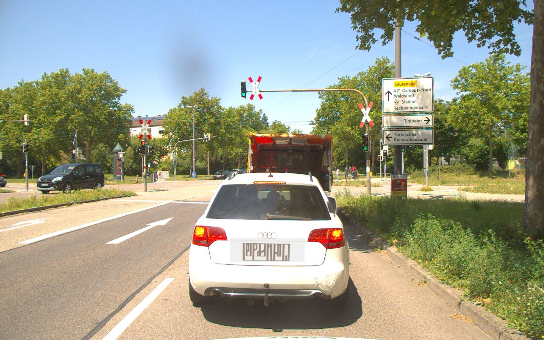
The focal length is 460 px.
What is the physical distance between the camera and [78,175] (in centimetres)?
2793

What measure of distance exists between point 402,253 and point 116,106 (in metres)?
68.3

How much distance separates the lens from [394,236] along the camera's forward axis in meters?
8.69

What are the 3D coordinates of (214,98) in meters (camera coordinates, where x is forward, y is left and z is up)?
(78.07, 10.49, 11.23)

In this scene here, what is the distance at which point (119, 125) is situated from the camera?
72.6 metres

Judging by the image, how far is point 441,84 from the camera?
18106 millimetres

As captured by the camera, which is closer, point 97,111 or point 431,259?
point 431,259

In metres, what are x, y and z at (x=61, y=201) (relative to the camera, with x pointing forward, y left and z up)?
(18.37, 8.61, -1.30)

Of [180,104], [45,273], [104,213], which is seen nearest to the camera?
[45,273]

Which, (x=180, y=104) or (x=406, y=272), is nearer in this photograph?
(x=406, y=272)

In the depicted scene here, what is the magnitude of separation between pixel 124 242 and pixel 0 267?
2518mm

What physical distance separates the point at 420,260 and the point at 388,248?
1.45 metres

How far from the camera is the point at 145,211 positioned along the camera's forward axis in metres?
16.0

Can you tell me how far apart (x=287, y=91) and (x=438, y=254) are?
63.7ft

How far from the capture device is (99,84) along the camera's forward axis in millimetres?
68111

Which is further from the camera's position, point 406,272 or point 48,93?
point 48,93

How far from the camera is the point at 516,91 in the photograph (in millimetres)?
49770

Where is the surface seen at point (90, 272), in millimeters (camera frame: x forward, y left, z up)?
(6649, 2698, -1463)

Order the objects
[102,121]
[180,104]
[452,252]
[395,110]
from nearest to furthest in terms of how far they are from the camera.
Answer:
[452,252] < [395,110] < [102,121] < [180,104]

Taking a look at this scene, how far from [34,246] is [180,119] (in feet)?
216

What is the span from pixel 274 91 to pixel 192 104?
54.3 meters

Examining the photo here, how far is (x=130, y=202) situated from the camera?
20049 millimetres

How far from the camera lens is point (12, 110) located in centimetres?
7152
